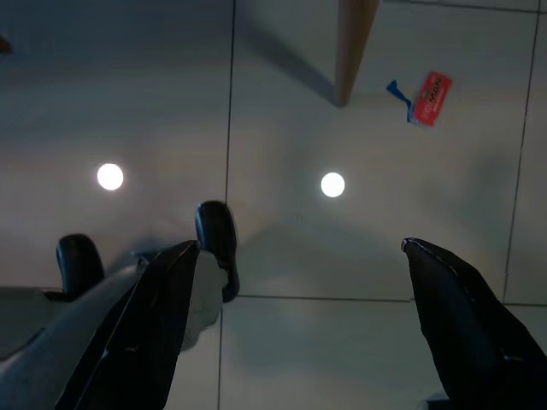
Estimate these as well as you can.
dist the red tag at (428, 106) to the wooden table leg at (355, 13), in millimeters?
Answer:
366 millimeters.
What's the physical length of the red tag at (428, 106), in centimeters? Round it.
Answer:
10 centimeters.
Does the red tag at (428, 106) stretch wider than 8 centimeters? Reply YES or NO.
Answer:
NO.
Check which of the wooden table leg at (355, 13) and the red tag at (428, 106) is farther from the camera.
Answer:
The red tag.
